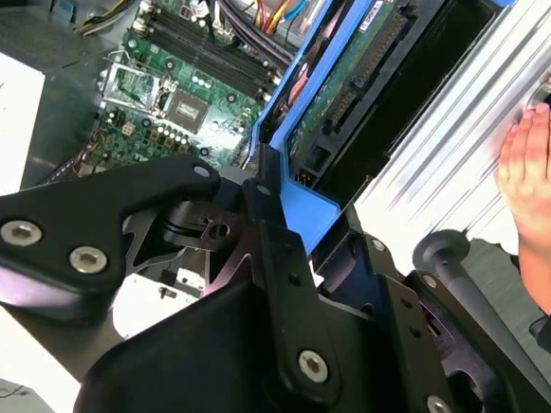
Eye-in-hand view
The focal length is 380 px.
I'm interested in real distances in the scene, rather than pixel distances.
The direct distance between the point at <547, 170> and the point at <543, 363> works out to 80.9 inches.
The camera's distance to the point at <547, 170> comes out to 16.9 inches.
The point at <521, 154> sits 17.4 inches from the camera.
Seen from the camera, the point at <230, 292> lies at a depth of 3.1 inches.
